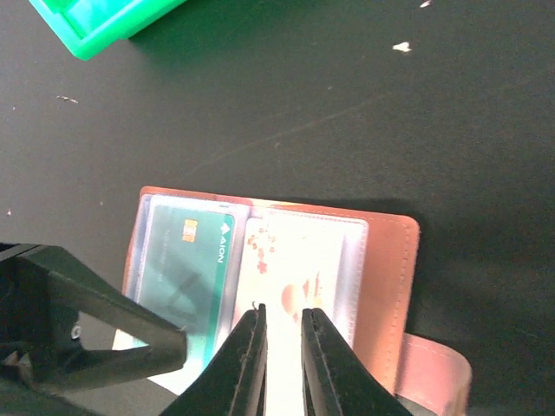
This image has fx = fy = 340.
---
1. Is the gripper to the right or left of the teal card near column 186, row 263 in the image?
right
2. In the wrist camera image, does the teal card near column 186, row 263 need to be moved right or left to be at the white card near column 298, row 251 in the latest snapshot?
right
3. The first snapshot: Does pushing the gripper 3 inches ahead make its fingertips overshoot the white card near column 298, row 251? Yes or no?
Yes
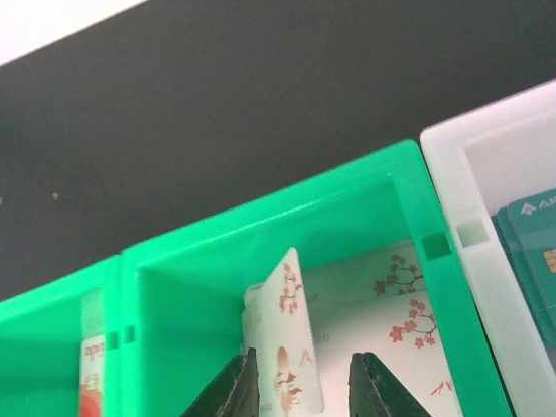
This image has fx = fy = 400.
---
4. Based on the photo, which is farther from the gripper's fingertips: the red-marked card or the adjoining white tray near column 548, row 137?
red-marked card
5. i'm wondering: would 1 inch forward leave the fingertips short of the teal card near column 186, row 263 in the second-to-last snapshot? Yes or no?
Yes
